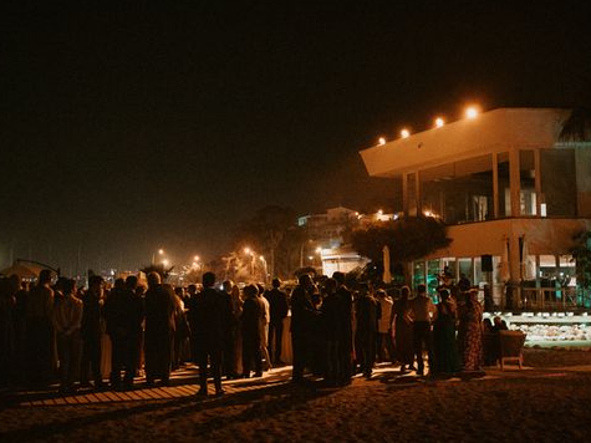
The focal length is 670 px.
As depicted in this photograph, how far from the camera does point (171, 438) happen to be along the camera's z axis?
7.23m

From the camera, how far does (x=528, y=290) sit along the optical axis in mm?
24336

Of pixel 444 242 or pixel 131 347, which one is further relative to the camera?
pixel 444 242

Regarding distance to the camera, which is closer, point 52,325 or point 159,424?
point 159,424

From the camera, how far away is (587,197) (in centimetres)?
2677

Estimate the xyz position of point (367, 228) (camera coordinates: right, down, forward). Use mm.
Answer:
(3445, 330, 31969)

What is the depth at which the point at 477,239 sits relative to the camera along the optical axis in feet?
93.0

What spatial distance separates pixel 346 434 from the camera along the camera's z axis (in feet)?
24.1

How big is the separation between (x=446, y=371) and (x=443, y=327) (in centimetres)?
78

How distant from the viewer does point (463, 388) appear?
409 inches

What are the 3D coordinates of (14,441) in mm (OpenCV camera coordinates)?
(-2931, 2294, 7135)

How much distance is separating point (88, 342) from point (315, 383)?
12.0 ft

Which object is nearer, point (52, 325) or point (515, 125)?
point (52, 325)

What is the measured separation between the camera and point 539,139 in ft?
86.7

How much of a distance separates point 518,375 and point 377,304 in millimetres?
2861

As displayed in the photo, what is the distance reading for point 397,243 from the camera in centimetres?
3078

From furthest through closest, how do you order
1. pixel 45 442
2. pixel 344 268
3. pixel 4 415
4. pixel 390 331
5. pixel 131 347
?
pixel 344 268 > pixel 390 331 > pixel 131 347 > pixel 4 415 > pixel 45 442

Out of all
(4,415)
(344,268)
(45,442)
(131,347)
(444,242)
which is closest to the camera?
(45,442)

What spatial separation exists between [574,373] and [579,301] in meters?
12.4

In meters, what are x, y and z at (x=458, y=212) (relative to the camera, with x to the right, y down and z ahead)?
(8.41, -0.48, 34.41)

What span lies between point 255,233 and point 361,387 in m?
62.4

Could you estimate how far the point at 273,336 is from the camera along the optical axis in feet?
44.7

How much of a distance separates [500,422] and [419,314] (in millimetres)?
3991
